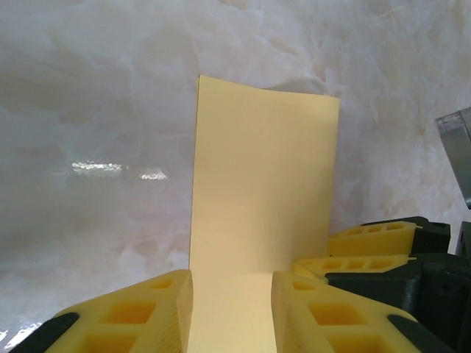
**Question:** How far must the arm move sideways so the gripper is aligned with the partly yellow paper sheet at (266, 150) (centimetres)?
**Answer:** right by 1.8

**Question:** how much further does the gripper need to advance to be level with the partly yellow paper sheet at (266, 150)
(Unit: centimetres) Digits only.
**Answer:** 8.1

